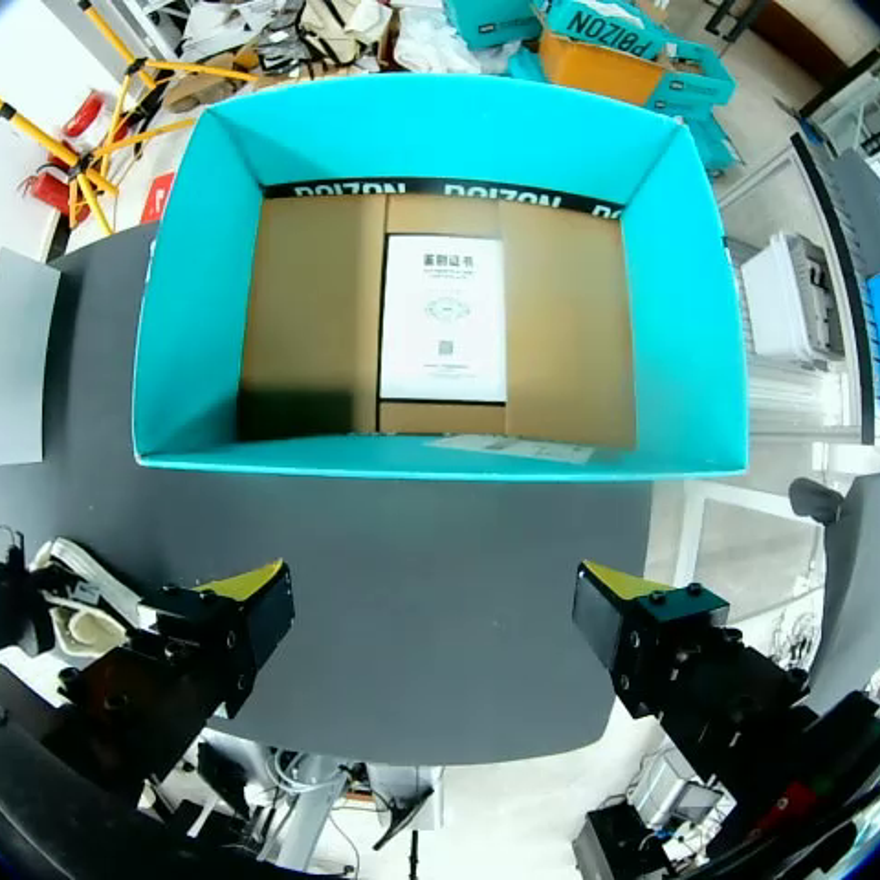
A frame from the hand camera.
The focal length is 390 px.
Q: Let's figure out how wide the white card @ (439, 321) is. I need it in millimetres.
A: About 114 mm, judging by the image.
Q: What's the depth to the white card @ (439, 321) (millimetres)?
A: The camera is 347 mm from the white card @ (439, 321).
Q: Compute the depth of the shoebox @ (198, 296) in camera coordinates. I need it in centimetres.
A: The camera is 25.1 cm from the shoebox @ (198, 296).
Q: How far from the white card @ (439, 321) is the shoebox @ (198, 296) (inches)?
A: Somewhere around 8.4 in.
